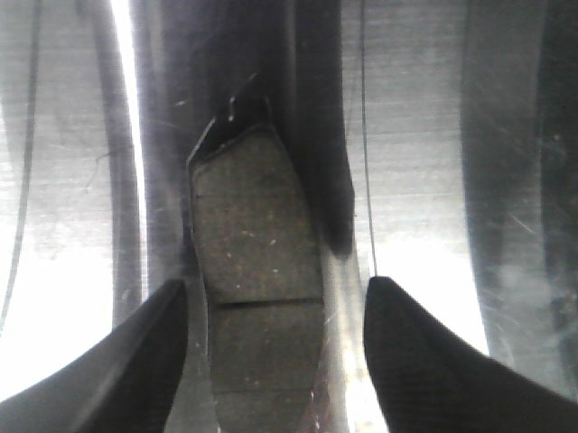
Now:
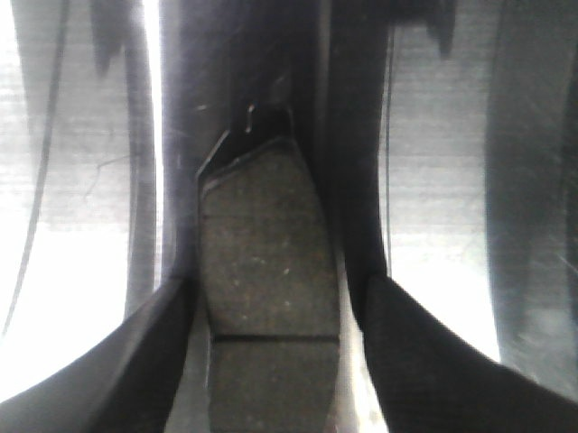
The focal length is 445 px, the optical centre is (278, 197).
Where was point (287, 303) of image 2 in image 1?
[275, 270]
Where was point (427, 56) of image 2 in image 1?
[384, 45]
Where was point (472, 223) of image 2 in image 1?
[434, 191]
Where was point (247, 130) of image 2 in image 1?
[230, 118]
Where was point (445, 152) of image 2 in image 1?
[406, 130]
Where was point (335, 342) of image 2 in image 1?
[320, 303]
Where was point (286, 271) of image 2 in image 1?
[273, 241]
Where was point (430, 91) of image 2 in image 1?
[389, 76]
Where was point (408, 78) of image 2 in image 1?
[370, 66]
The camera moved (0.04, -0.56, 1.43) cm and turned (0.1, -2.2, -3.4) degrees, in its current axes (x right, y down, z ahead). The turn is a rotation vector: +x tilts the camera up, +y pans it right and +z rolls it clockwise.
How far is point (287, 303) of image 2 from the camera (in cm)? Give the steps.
Match in image 1: (275, 270)
Lens distortion: small
Without the rotation = (275, 270) rotated by (-0.1, 2.2, 3.4) degrees = (288, 271)
Parallax in y = 271 - 303 = -32 px
Pixels from centre = 271 - 197 = 74 px
Depth = (focal length · move down - pixels from centre · move ahead) / parallax = (445 · (-0.56) - 74 · 1.43) / (-32) = (-249.2 - 105.82) / (-32) = -355.02 / (-32) = 11.1 cm
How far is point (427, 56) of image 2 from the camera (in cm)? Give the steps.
Match in image 1: (384, 45)
Lens distortion: small
Without the rotation = (384, 45) rotated by (-0.1, 2.2, 3.4) degrees = (411, 51)
Parallax in x = 411 - 427 = -16 px
Pixels from centre = 411 - 278 = 133 px
Depth = (focal length · move right - pixels from centre · move ahead) / parallax = (445 · 0.04 - 133 · 1.43) / (-16) = (17.8 - 190.19) / (-16) = -172.39 / (-16) = 10.8 cm
